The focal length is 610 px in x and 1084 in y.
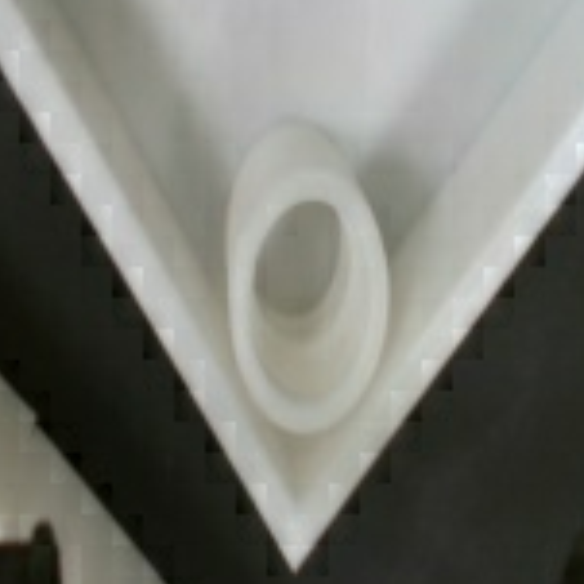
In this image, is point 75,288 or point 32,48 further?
point 75,288

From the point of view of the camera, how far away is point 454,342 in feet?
0.406

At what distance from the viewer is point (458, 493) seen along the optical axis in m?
0.169

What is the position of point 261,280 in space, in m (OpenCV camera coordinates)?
(-0.007, -0.002, 0.146)

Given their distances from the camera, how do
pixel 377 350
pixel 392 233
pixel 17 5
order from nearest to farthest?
pixel 17 5 → pixel 377 350 → pixel 392 233

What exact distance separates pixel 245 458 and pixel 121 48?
5.6 centimetres

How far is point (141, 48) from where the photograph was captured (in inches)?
5.15

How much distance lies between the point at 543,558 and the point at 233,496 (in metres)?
0.089

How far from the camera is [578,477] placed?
0.568 feet

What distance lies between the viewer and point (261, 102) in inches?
5.38

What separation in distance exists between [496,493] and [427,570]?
0.022 m

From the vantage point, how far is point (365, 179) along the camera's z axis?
0.144 m

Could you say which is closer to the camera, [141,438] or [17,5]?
[17,5]

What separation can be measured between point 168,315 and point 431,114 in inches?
2.64

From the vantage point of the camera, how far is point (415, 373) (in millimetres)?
124

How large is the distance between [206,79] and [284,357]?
3.9 centimetres

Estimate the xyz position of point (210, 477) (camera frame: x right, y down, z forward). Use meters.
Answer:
(-0.021, 0.027, 0.158)

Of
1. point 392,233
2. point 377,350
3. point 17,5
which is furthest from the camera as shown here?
point 392,233

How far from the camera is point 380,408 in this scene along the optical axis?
125mm

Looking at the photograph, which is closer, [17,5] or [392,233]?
[17,5]

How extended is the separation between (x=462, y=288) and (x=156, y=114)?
0.068m

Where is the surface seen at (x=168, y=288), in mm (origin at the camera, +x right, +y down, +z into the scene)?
(-24, 0, 116)

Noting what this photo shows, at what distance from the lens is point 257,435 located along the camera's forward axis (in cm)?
12.2
